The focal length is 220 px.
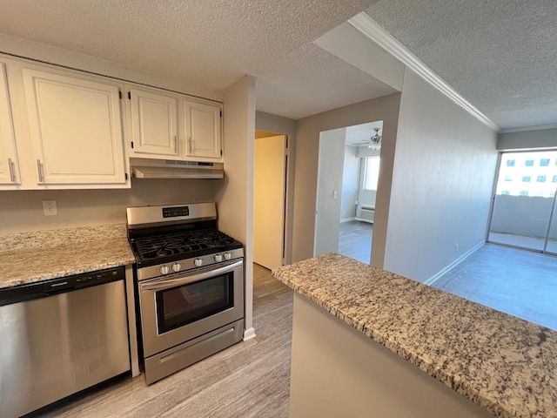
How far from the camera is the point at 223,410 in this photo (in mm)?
1527

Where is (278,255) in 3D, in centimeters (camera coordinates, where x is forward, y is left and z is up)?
(359, -1, -74)

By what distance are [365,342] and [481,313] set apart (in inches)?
15.6

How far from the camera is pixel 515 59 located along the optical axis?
2.15 m

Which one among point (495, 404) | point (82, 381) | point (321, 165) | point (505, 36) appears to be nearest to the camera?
point (495, 404)

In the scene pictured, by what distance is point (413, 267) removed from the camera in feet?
9.73

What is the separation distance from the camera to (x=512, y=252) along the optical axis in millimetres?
5082

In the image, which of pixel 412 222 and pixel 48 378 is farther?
pixel 412 222

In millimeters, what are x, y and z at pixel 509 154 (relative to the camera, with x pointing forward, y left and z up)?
(5410, -5574, 1312)

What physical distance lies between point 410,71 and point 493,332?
2471 mm

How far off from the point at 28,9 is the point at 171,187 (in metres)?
1.45

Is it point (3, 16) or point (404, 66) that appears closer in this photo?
point (3, 16)

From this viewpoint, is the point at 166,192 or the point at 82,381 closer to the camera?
the point at 82,381

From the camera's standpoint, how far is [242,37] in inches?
55.2

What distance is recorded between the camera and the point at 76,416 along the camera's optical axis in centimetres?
146

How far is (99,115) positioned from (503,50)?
3.46m

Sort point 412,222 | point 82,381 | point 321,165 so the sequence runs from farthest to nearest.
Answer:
point 321,165
point 412,222
point 82,381

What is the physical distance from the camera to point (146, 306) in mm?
1617

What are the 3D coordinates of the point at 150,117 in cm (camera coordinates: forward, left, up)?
(192, 109, 78)

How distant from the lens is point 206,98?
2.19 meters

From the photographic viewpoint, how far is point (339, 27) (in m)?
1.58

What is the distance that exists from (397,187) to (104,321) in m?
2.81

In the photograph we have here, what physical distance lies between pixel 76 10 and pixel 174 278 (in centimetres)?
169
